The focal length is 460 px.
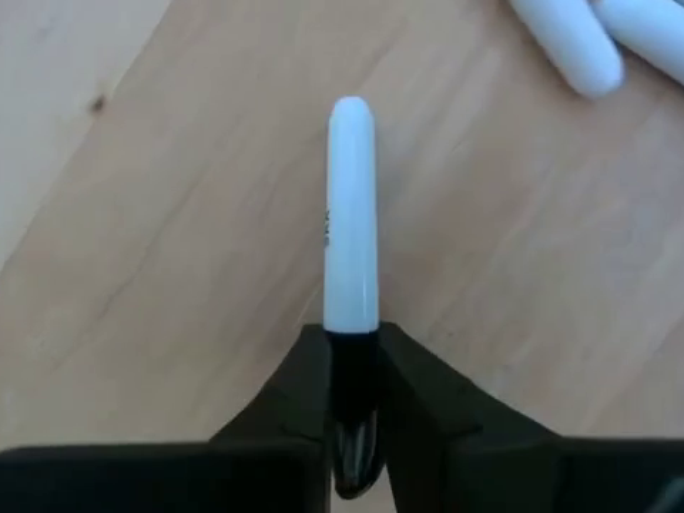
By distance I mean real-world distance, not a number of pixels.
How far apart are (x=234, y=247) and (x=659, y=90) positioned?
8.7cm

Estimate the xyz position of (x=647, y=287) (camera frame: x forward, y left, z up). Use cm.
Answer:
(9.7, -6.1, -0.6)

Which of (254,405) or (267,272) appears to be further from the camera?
(267,272)

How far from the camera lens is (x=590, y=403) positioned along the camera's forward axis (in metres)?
0.099

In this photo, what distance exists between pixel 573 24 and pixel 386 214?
0.049m

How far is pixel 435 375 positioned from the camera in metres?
0.078

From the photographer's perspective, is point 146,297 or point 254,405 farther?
point 146,297

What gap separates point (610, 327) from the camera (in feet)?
0.319

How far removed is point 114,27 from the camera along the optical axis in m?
0.086

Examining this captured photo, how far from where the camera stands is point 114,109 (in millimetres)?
88

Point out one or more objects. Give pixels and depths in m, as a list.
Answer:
- white marker (351, 214): 0.087 m

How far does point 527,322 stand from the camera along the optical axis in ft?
0.316

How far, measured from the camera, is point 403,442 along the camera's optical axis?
7.5cm

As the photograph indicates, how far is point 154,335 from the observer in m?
0.093

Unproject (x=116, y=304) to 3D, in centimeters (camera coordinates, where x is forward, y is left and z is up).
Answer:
(9.2, 4.7, -1.0)

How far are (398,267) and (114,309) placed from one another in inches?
2.33

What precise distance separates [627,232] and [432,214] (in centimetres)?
3.9
